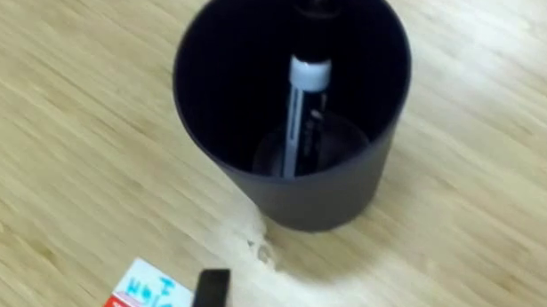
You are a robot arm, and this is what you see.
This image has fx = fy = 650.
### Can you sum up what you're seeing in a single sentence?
A dark cup with a marker inside it stands on a light wooden surface.

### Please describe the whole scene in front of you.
I'm looking down at a light wood-grain surface with a dark, round cup near the top of the view, and a black and white marker is inside the cup. At the bottom edge, part of a white and red object with blue writing can be seen, next to a dark shape that may be part of my gripper. The picture is a little blurry.

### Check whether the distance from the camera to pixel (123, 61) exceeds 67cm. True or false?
False.

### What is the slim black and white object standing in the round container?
It looks like a marker.

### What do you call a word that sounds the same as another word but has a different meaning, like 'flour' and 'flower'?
It is called a homophone.

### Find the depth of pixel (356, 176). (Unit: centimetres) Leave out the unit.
25.5

